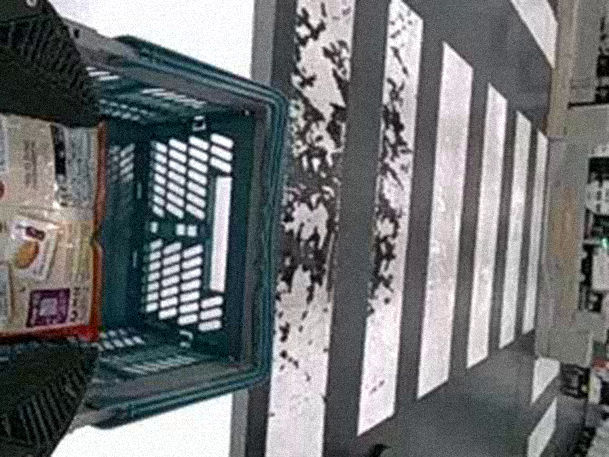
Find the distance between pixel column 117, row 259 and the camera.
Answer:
Maybe 0.39 m.
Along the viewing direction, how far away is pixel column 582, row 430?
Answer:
Estimated at 10.29 m.
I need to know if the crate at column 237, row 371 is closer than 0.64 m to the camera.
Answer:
Yep.
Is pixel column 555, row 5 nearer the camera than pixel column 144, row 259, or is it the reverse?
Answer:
Pixel column 144, row 259, I think.
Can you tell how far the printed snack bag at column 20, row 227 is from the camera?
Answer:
0.28 m, roughly.
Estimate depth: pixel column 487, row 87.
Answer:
Roughly 3.67 m from the viewpoint.
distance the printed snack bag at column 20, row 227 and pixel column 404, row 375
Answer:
roughly 2.76 m
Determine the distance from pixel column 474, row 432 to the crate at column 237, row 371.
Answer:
roughly 4.33 m
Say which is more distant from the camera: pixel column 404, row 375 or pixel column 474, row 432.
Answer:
pixel column 474, row 432
